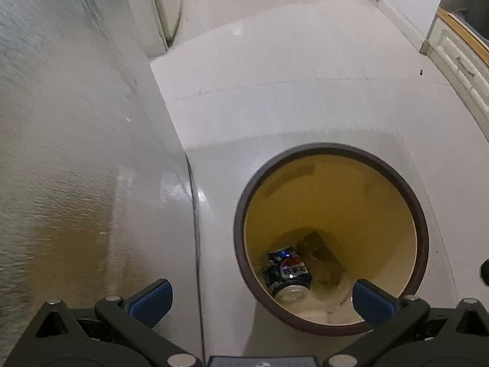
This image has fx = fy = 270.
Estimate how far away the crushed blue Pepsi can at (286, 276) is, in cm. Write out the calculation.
Actual span ≈ 10.1 cm
Opposite edges: (273, 251), (298, 298)
Apparent span = sqrt((298 - 273)^2 + (298 - 251)^2) = 53 px
Depth = focal length * actual span / apparent span = 270 * 10.1 / 53 = 51.5 cm
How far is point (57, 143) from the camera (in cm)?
13.7
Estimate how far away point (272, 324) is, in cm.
51.6
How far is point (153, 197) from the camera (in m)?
0.329
